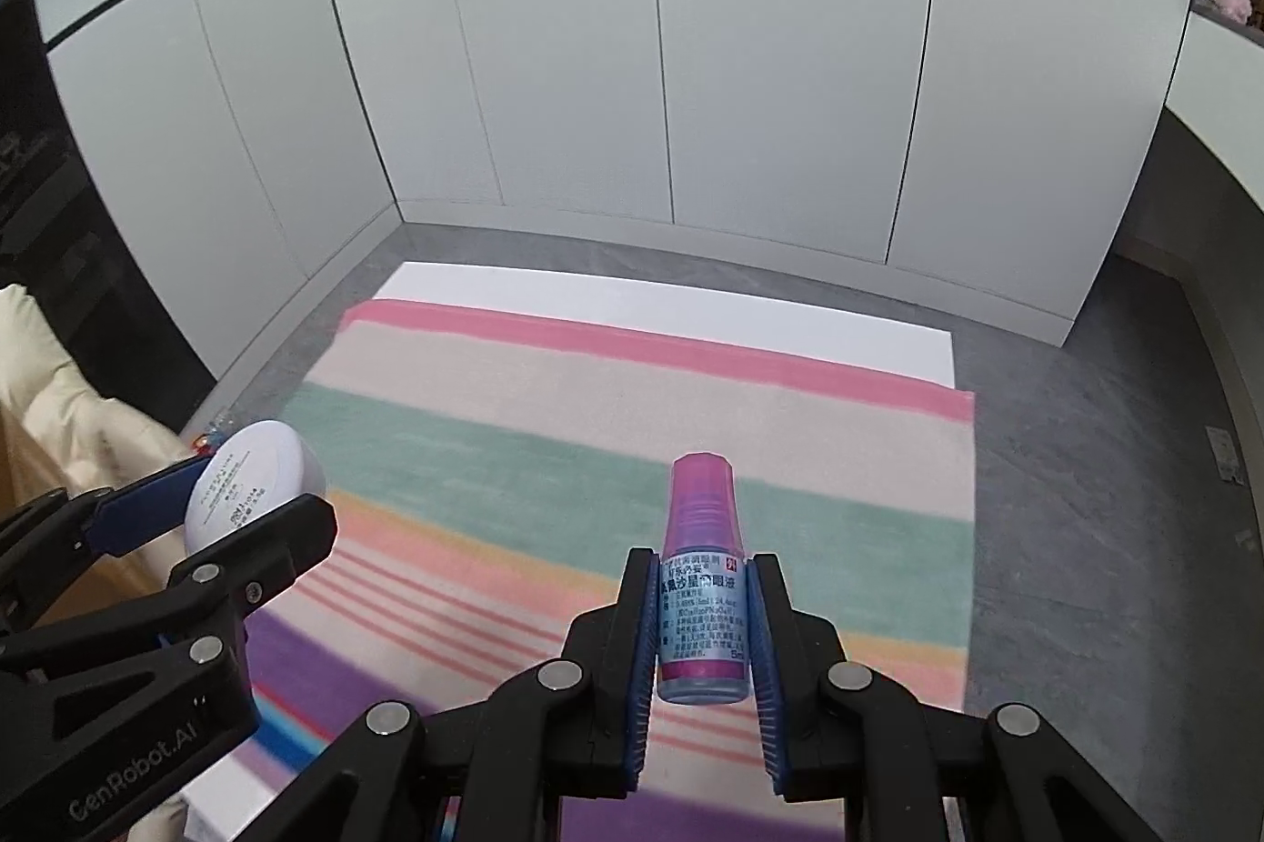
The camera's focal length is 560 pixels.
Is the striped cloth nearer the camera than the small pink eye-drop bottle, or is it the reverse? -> small pink eye-drop bottle
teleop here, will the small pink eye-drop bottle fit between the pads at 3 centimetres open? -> Yes.
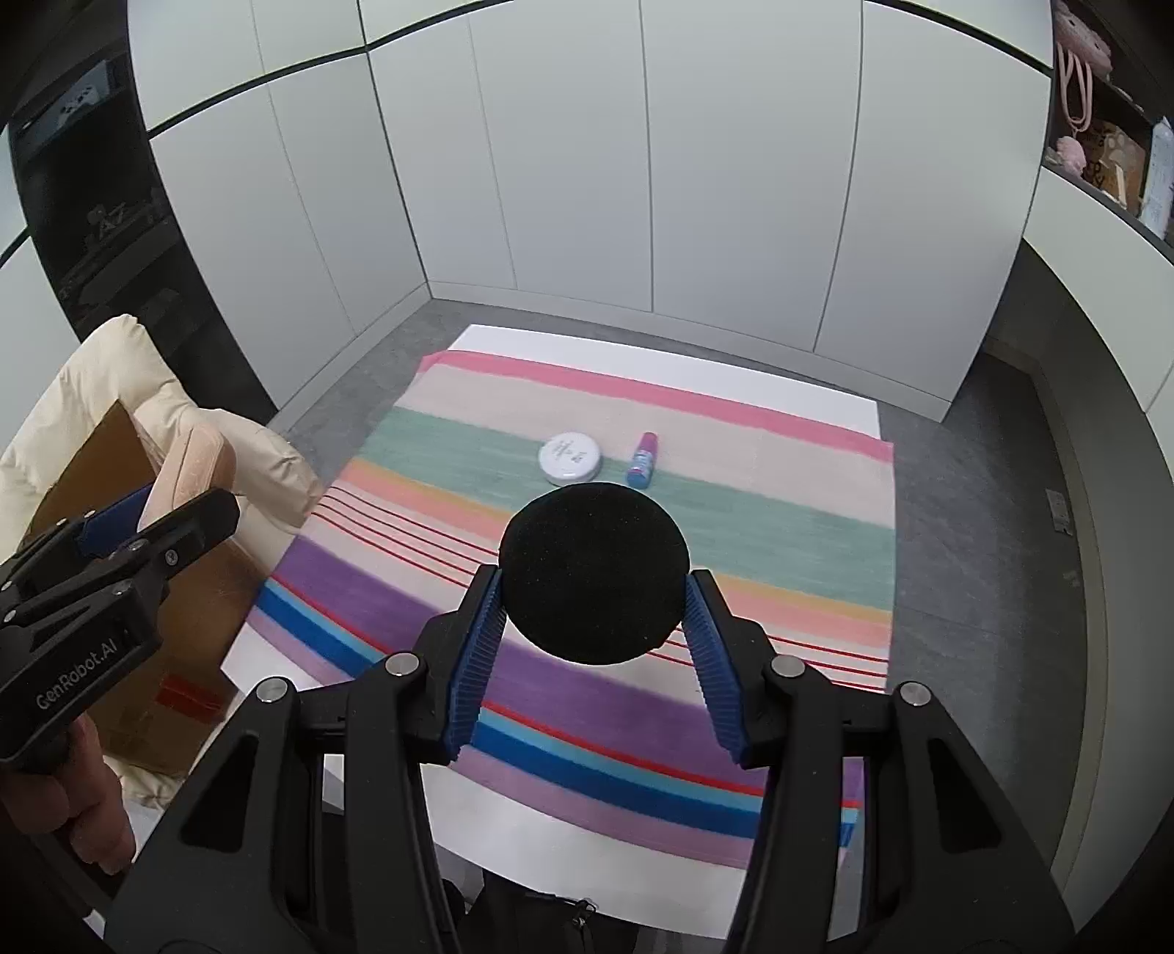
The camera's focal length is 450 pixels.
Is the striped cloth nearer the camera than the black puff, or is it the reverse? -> black puff
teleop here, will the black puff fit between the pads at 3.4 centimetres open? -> No.
